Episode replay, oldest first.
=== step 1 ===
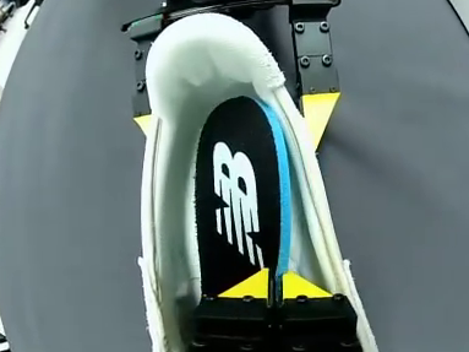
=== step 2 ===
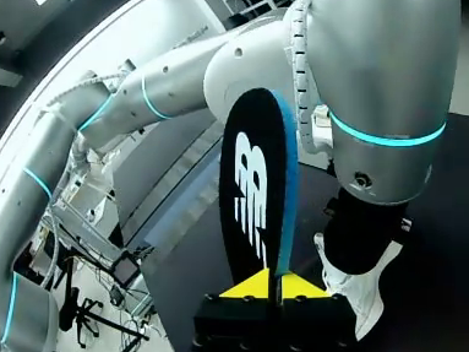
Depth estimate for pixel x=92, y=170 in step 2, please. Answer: 395.4 cm.
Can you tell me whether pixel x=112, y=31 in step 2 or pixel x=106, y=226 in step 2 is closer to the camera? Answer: Pixel x=106, y=226 in step 2.
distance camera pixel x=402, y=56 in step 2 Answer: 10.3 cm.
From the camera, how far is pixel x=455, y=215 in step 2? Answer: 36.8 cm.
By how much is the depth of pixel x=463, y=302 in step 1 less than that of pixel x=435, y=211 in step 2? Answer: 28.3 cm.
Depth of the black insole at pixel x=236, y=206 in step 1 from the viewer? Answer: 11.4 cm.
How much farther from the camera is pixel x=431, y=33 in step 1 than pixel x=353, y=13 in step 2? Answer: 6.2 cm.
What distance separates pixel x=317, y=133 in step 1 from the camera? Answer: 13.0 cm.
